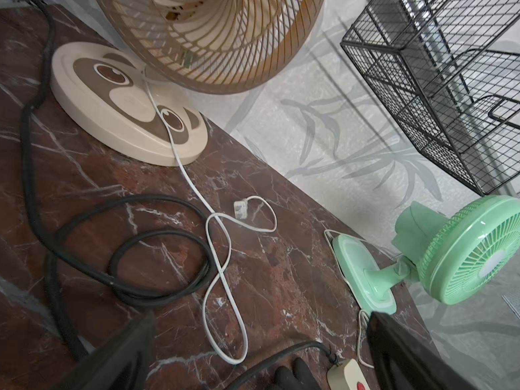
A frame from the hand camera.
Input: Suppose a tracker confused the two and placed the green fan at the black glove's location. In the image, is its error toward the right or left?
Output: left
Input: With a dark bar growing down from the image's top, would the green fan stay uncovered longer than the black glove?
Output: no
Input: Turning the picture a quarter turn clockwise, is the green fan then above or below the black glove?
Output: below
